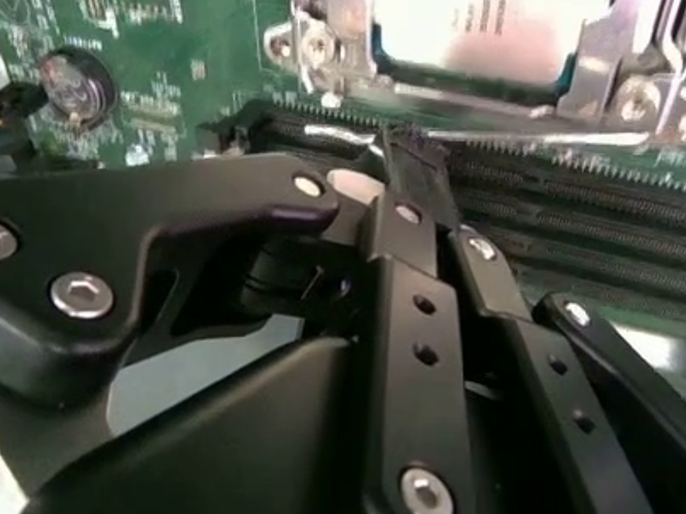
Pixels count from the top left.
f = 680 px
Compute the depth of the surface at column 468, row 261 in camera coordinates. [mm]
120 millimeters
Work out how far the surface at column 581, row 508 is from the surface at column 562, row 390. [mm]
20 millimeters
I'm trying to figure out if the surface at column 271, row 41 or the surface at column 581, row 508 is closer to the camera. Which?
The surface at column 581, row 508
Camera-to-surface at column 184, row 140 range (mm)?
196 millimeters
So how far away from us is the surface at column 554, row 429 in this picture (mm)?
81 millimeters
